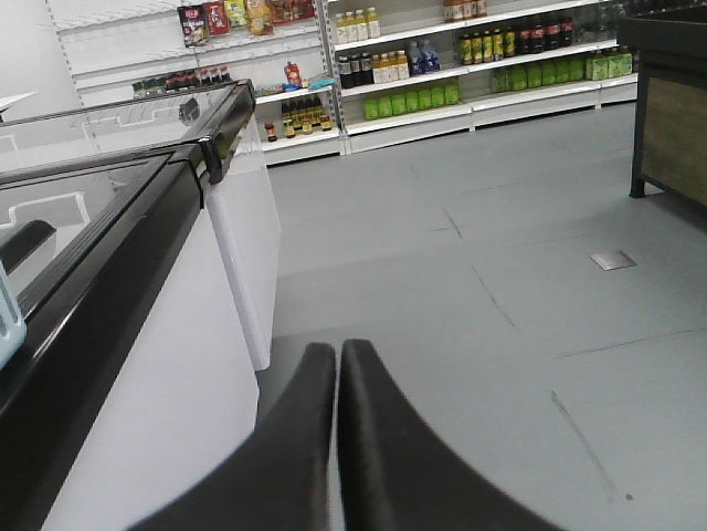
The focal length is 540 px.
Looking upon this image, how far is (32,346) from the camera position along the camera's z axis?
1.205 feet

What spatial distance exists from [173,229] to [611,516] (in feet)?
3.344

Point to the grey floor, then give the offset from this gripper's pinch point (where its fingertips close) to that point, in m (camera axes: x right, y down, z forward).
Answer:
(497, 278), offset (0.573, 0.105, 1.881)

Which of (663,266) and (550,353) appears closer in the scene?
(550,353)

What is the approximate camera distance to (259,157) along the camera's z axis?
5.312 feet

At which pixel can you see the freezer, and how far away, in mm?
[167,366], 616 mm

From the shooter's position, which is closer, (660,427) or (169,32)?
(660,427)

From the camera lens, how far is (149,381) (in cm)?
56.1

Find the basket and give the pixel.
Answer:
[7,321]

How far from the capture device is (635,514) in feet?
3.568

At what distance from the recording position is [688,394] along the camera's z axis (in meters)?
1.343

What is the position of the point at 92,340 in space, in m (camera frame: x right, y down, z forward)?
(-0.195, 0.078, 0.431)

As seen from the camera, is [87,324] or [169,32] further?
[169,32]

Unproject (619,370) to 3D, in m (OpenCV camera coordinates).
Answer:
(0.740, 0.343, 1.465)

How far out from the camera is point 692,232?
2061mm

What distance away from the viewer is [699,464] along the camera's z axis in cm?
116.2

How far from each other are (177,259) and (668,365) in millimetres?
1336

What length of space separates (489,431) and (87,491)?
1.123 meters

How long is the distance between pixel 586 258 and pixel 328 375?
2126 millimetres

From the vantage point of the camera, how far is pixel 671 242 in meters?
2.019
